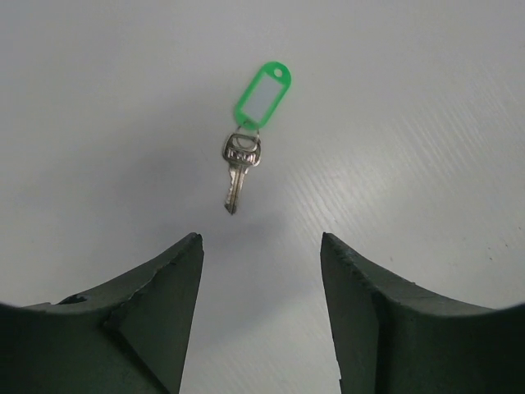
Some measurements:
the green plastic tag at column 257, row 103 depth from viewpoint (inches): 8
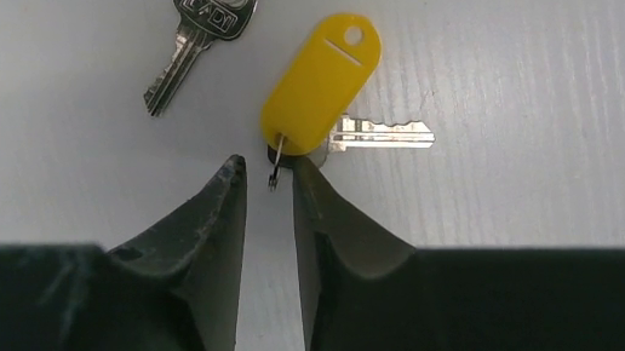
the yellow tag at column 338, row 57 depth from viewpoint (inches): 6
